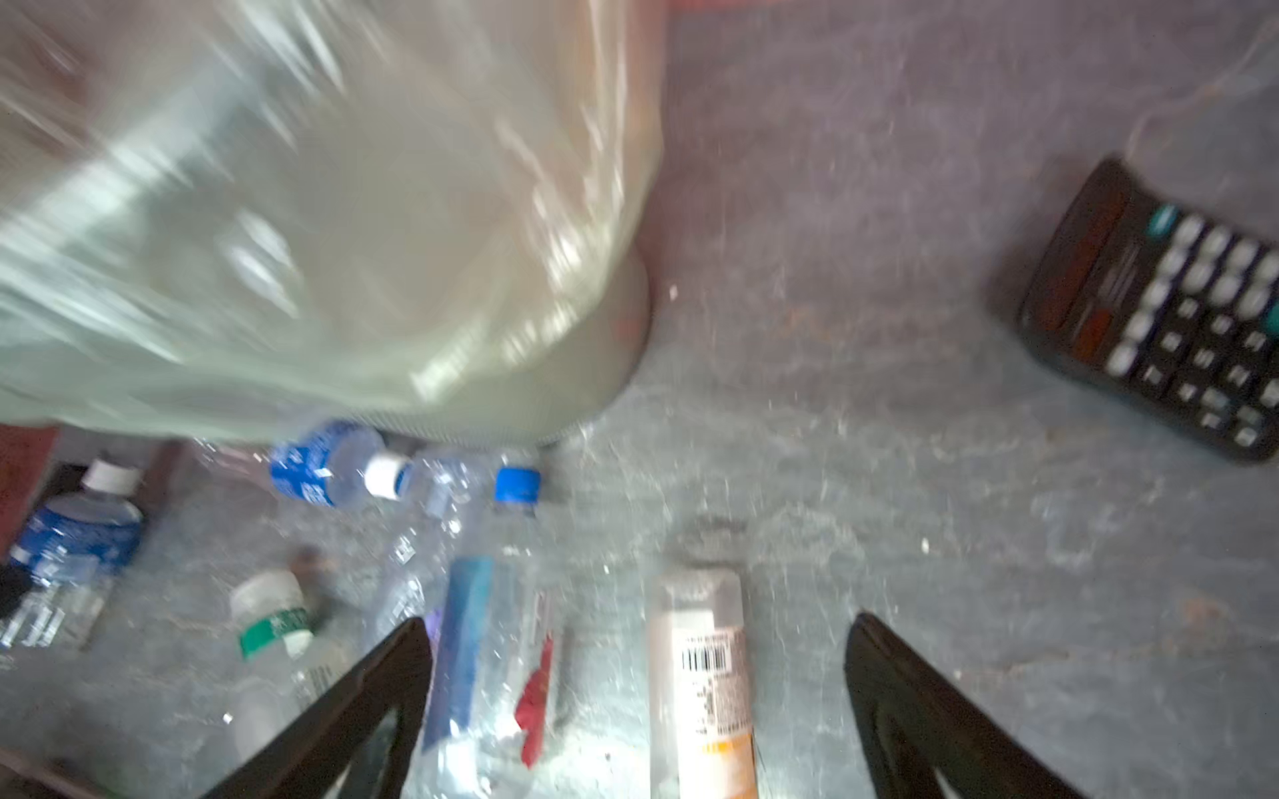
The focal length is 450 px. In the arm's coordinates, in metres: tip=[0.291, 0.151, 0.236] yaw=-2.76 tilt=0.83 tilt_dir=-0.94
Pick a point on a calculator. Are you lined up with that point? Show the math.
Calculator: at (1148, 309)
Where the gripper would land, going straight down: (715, 592)
Gap right in the image ≈ 0.253 m
Gap up in the image ≈ 0.146 m
Image right, in the arm's axes = (cos(yaw), sin(yaw)) = (cos(-2.76), sin(-2.76)) = (-0.928, -0.372)
Image up, in the arm's axes = (-sin(yaw), cos(yaw)) = (0.372, -0.928)
Move = gap right × image right + gap up × image up = 0.253 × (-0.928, -0.372) + 0.146 × (0.372, -0.928) = (-0.180, -0.230) m
Target = tip + move = (0.291, 0.151) + (-0.180, -0.230) = (0.111, -0.079) m
Length of the move = √((-0.180)² + (-0.230)²) = 0.292 m
Lined up (within 0.02 m)? 0.292 ≥ 0.02, so no
